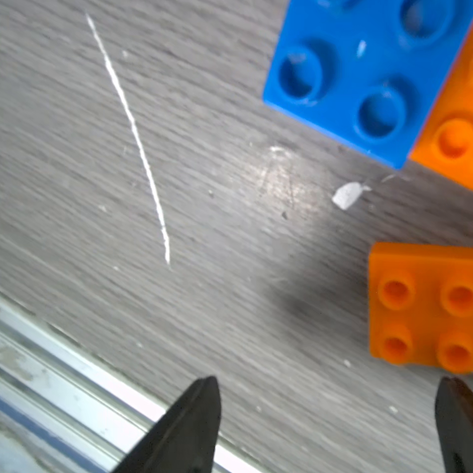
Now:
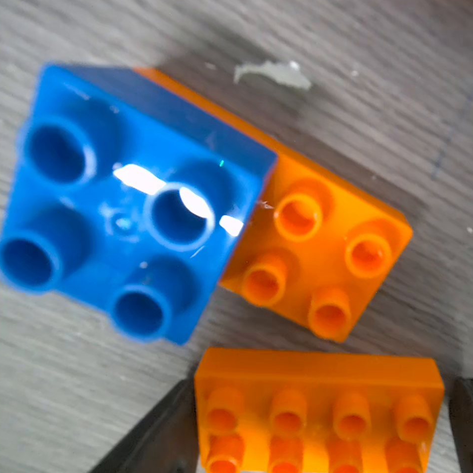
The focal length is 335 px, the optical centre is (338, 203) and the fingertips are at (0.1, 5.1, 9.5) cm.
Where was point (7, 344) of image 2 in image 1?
[223, 235]
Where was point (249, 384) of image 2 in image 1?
[421, 266]
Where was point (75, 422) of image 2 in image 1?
[266, 311]
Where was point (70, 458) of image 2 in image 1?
[258, 345]
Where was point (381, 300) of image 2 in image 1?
out of view
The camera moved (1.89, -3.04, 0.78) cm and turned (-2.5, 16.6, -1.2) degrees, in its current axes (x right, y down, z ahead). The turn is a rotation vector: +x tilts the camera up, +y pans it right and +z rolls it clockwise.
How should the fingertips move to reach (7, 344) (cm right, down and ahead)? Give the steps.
Same point in image 1: (223, 235)
Lens distortion: small
Corrected for the turn = (223, 235) rotated by (2.5, -16.6, 1.2) degrees = (99, 220)
Shift in y = 220 − 344 = -124 px
Pixels from centre = 220 − 203 = 17 px
Depth = (focal length × move down − pixels from centre × move ahead) ÷ shift = (335 × (-3.04) − 17 × 0.78) ÷ (-124) = (-1018.4 − 13.26) ÷ (-124) = -1031.66 ÷ (-124) = 8.3 cm
Right of the camera ≈ -8.2 cm
Down from the camera ≈ 3.3 cm
Offset = (right, down, depth) − fingertips = (-8.2, 3.3, 8.3) − (0.1, 5.1, 9.5) = (-8.3, -1.8, -1.2) cm
If I closed now, would that point be between the fingertips? no
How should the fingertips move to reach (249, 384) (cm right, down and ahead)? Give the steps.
Same point in image 1: (421, 266)
Lens distortion: small
Corrected for the turn = (421, 266) rotated by (2.5, -16.6, 1.2) degrees = (321, 250)
Shift in y = 250 − 384 = -134 px
Pixels from centre = 250 − 203 = 47 px
Depth = (focal length × move down − pixels from centre × move ahead) ÷ shift = (335 × (-3.04) − 47 × 0.78) ÷ (-134) = (-1018.4 − 36.66) ÷ (-134) = -1055.06 ÷ (-134) = 7.9 cm
Right of the camera ≈ -2.1 cm
Down from the camera ≈ 4.0 cm
Offset = (right, down, depth) − fingertips = (-2.1, 4.0, 7.9) − (0.1, 5.1, 9.5) = (-2.2, -1.1, -1.6) cm
If I closed now, would that point be between the fingertips? maybe
